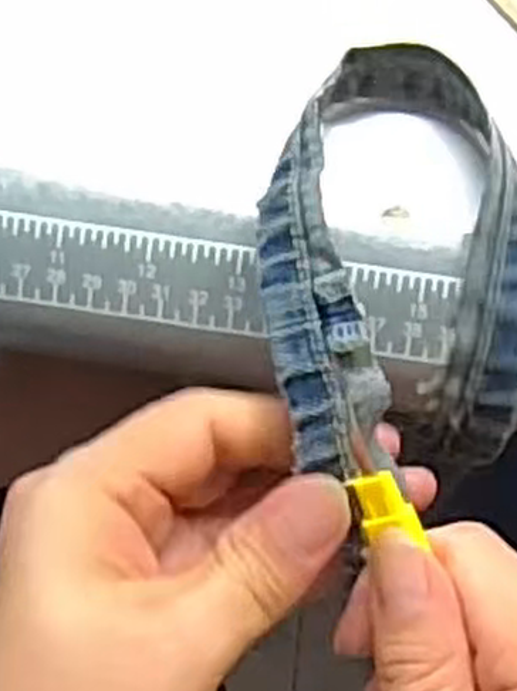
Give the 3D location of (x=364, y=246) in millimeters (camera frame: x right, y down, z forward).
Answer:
(29, -27, 294)

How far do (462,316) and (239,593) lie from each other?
9.5 centimetres

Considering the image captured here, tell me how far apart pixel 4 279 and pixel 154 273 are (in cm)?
4.2

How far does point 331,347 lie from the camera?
10.41 inches

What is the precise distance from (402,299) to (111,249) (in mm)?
82

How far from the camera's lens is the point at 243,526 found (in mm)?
265

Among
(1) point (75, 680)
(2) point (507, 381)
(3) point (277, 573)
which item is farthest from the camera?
(2) point (507, 381)

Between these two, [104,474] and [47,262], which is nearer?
[104,474]

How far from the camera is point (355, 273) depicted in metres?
0.295

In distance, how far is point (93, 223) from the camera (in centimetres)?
29.8

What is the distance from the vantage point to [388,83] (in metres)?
0.302

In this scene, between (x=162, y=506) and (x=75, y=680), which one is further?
(x=162, y=506)

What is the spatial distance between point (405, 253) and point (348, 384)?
0.157 feet

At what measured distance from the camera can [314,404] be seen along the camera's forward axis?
26.8 cm

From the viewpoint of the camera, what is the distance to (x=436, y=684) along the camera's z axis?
0.833 ft

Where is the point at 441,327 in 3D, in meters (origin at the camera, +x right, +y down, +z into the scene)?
(0.050, -0.005, 0.296)

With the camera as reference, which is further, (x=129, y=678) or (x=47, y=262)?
(x=47, y=262)

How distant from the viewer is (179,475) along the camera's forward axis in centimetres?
27.5

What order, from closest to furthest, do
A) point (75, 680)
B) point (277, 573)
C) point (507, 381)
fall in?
point (75, 680) < point (277, 573) < point (507, 381)

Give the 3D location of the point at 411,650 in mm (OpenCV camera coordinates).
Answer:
(35, 69, 257)

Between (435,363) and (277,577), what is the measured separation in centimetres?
7.7

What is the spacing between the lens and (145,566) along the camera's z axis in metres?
0.266
